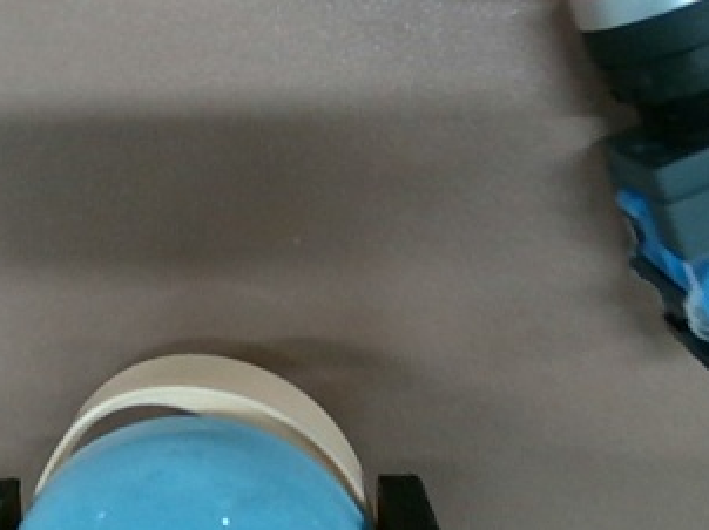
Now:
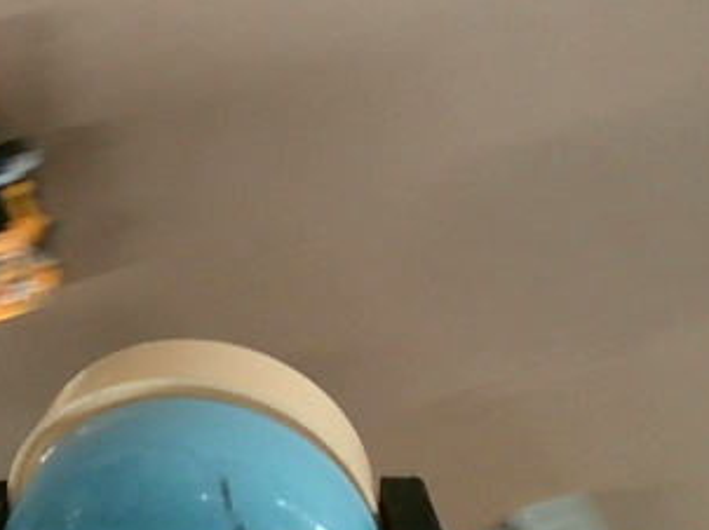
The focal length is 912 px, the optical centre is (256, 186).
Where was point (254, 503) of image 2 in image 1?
moved
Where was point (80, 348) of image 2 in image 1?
out of view
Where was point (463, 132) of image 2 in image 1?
out of view
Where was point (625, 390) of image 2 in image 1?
out of view
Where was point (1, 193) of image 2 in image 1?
out of view
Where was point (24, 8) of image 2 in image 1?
out of view
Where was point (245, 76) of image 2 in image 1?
out of view
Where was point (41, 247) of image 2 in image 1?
out of view
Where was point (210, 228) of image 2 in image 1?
out of view
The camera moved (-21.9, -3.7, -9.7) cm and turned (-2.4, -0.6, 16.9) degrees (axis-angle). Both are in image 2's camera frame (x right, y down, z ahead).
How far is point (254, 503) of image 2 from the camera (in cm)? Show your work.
In image 1: it moved, so can't triangulate
Depth by eye ≈ 12.3 cm
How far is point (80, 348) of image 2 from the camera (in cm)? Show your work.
In image 1: out of view, so can't triangulate
Depth by eye ≈ 27.5 cm
